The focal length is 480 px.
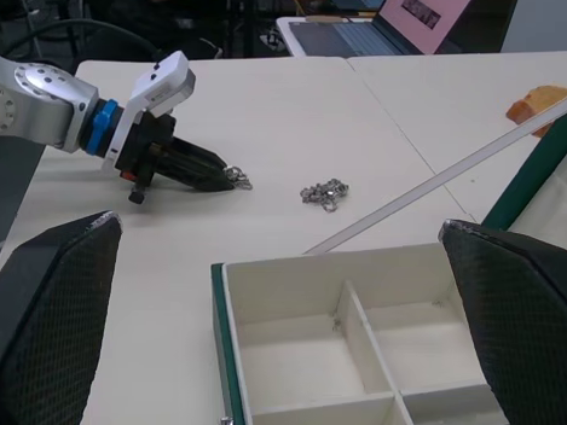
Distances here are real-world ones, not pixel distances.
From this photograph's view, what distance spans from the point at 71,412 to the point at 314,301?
25.0cm

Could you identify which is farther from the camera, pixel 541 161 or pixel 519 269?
pixel 541 161

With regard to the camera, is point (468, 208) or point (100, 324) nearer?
point (100, 324)

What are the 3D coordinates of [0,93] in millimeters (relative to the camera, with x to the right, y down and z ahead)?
(-207, -87, 326)

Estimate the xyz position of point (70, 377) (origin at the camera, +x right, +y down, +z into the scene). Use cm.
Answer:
(-3.3, 2.6, 7.2)

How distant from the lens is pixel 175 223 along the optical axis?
1.309ft

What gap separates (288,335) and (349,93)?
400mm

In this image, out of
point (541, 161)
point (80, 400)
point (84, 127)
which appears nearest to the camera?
point (80, 400)

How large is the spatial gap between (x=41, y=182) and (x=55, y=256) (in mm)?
405

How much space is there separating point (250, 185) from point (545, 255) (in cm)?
37.2

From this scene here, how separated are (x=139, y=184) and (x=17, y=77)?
123 millimetres

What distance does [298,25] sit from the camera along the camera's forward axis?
118.6cm

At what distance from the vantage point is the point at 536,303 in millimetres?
76

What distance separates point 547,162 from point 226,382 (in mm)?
217

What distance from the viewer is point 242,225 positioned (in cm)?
40.4

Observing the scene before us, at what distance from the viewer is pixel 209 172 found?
0.41m

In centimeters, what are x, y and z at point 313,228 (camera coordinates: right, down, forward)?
(2.5, 1.4, 40.6)

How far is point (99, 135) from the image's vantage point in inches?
14.63

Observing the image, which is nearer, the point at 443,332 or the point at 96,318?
the point at 96,318

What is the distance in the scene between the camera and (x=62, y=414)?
0.225 feet

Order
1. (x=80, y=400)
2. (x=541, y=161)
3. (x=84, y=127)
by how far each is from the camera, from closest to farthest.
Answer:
1. (x=80, y=400)
2. (x=541, y=161)
3. (x=84, y=127)

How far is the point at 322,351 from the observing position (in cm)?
30.4

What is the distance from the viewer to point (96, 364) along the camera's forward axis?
0.277ft
